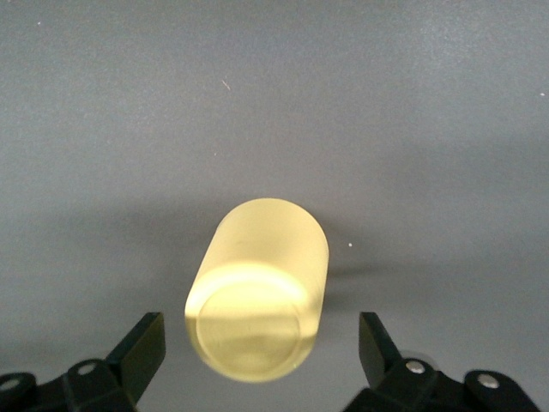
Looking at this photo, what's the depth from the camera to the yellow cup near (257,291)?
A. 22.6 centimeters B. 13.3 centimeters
B

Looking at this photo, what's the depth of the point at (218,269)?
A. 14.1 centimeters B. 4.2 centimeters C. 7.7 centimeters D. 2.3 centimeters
A

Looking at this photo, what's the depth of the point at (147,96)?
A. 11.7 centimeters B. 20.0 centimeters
B

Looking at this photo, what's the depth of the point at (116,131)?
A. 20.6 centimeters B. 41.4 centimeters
A

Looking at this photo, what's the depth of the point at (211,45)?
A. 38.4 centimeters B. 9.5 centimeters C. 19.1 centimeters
C

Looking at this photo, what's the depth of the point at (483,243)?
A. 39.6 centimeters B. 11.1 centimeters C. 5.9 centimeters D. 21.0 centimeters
D

